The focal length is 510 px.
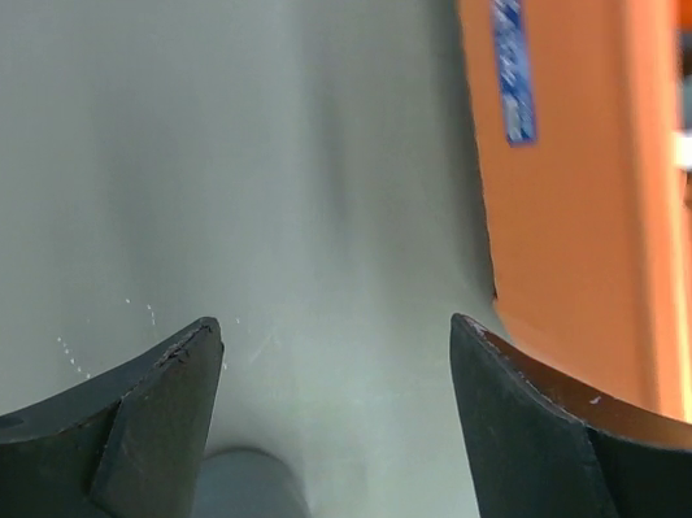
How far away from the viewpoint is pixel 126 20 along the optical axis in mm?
260

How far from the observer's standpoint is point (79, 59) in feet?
0.84

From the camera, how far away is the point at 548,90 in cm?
20.1

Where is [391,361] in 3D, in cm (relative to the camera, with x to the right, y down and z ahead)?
(2.8, 6.5, 32.0)

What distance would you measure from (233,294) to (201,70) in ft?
0.41

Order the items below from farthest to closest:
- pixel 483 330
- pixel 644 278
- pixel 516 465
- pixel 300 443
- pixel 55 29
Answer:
1. pixel 300 443
2. pixel 55 29
3. pixel 644 278
4. pixel 483 330
5. pixel 516 465

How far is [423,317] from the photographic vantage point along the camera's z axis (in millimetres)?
321

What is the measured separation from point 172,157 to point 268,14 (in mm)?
94

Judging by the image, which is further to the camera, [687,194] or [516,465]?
[687,194]

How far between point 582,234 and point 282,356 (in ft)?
0.59

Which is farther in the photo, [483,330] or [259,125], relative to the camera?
[259,125]

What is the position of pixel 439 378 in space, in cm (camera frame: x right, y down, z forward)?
(6.0, 7.7, 32.9)

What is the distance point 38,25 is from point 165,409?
24.4 cm

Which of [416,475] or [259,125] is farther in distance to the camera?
[416,475]

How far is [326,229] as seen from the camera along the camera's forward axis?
29.9 centimetres

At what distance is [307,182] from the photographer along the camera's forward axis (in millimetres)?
293

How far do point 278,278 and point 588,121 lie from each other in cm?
18.1

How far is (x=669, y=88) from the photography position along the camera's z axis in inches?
5.79

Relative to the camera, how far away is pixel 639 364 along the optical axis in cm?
17.4

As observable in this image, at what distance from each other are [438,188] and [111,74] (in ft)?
0.64

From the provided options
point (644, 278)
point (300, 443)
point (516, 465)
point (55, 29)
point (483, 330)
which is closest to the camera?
point (516, 465)

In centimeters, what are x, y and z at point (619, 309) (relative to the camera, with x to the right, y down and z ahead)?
(9.6, 1.8, 18.0)

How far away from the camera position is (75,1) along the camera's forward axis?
0.25 meters
